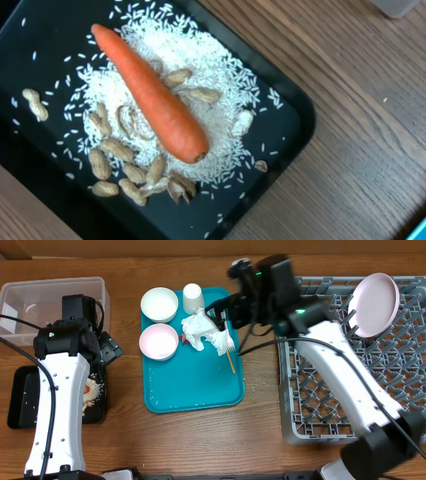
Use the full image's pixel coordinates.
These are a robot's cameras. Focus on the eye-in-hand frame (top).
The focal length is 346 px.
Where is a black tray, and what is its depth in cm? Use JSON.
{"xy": [241, 208], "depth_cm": 27.5}
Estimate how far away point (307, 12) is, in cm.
26.0
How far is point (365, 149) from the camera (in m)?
0.27
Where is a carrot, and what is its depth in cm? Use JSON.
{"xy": [150, 92], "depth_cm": 24.3}
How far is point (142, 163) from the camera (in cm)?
27.7
